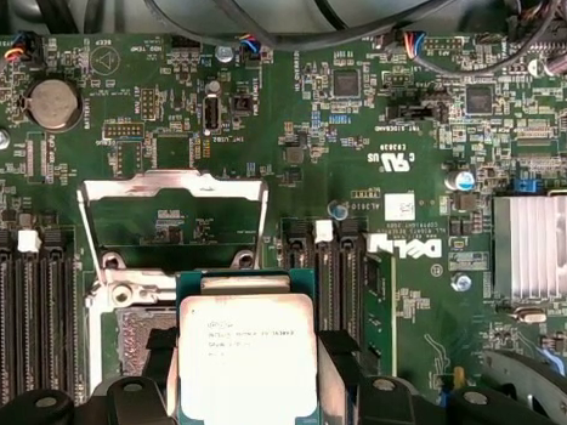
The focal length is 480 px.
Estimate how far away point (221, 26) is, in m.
0.22
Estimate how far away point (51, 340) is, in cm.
19.8
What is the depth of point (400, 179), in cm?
20.5
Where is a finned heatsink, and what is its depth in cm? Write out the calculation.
Position in the image: (554, 243)
Edge pixels: (551, 197), (551, 296)
Apparent span = 296 - 197 = 99 px
Real span ≈ 4.1 cm
Distance = focal length × real span / apparent span = 480 × 4.1 / 99 = 19.9 cm
